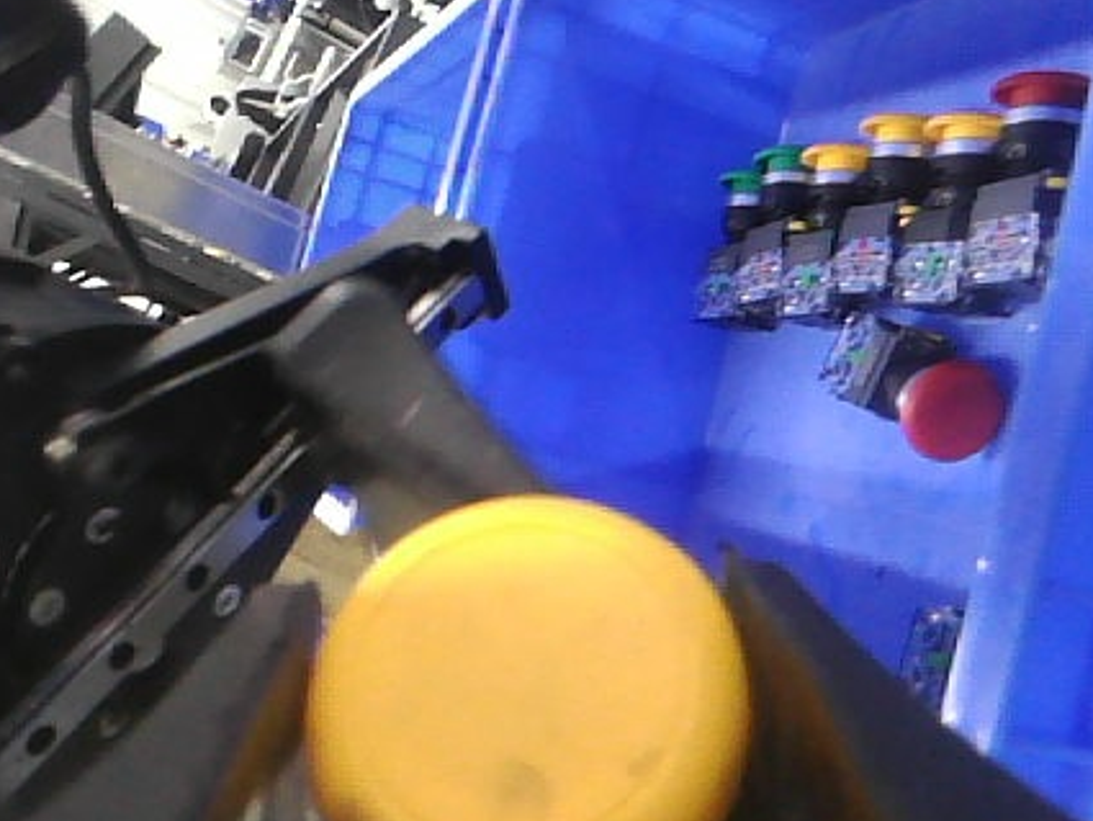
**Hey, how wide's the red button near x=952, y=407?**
3.6 cm

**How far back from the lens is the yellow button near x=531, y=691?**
10.4 cm

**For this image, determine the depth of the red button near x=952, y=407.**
45.9 cm

